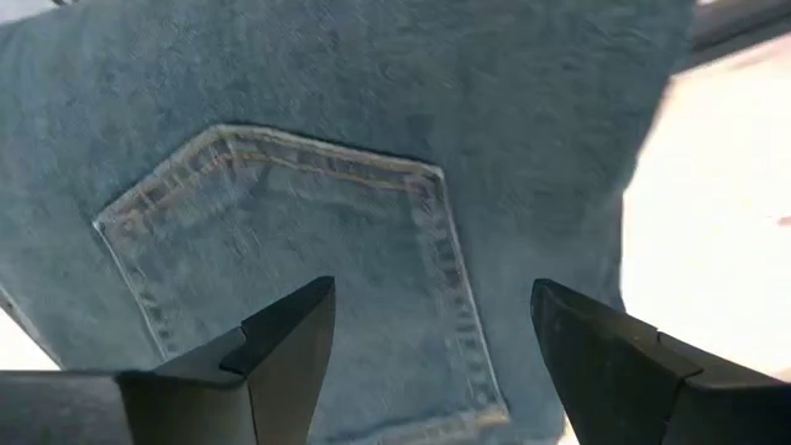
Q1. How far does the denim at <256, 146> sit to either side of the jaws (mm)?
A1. 60 mm to the left.

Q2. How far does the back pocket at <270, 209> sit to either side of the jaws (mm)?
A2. 58 mm to the left.

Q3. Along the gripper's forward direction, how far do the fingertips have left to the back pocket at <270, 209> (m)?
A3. About 0.043 m.

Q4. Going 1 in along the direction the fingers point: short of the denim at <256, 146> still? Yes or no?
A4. Yes.

